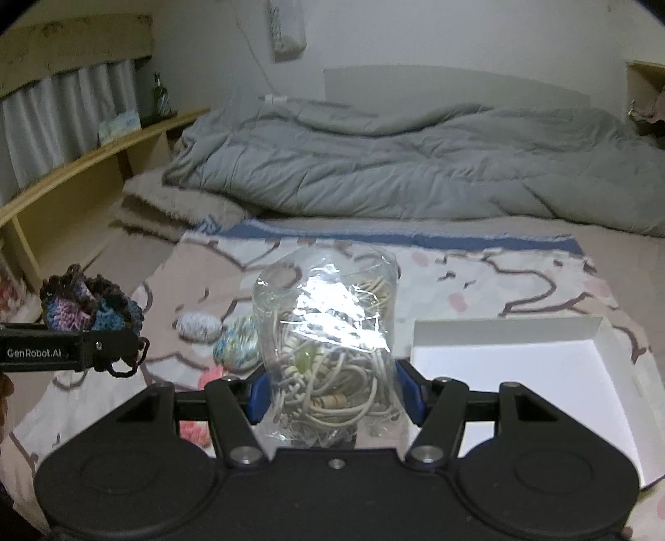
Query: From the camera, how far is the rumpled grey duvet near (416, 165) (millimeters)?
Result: 794
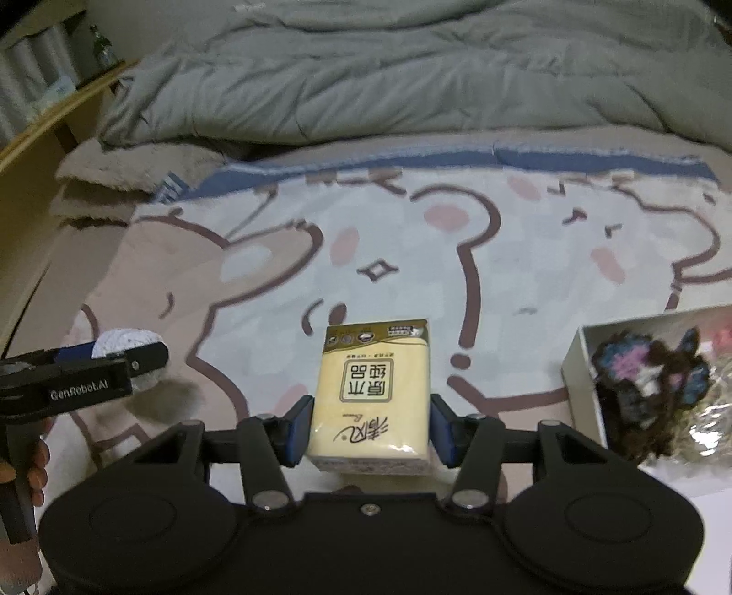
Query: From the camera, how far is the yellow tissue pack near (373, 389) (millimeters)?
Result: 127
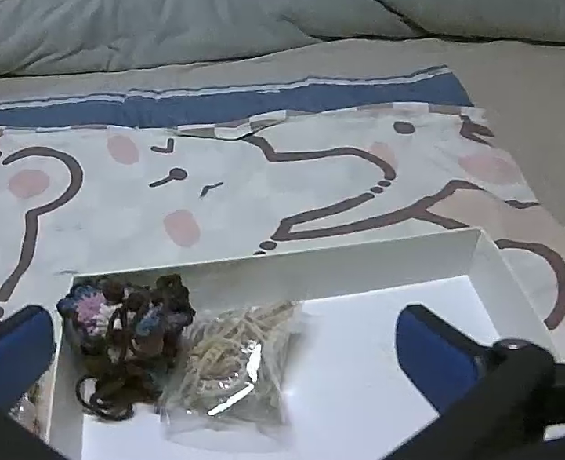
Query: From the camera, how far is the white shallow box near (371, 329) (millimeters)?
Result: 431
